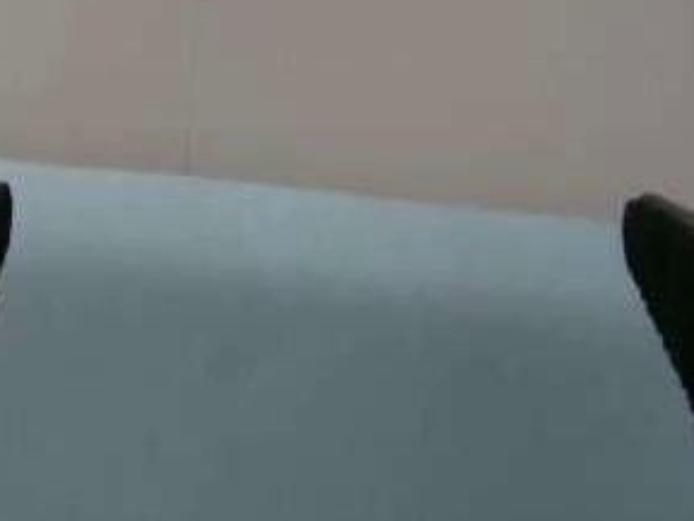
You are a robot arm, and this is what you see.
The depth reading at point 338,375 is 0.58 m.
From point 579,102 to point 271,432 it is 0.35 m.
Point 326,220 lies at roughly 0.59 m from the camera.
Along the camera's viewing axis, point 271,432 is 0.58 m out.
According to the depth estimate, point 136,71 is 0.61 m from the camera.
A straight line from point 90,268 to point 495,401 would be 0.31 m long.
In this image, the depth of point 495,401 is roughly 0.62 m.
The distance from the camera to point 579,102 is 0.71 m.
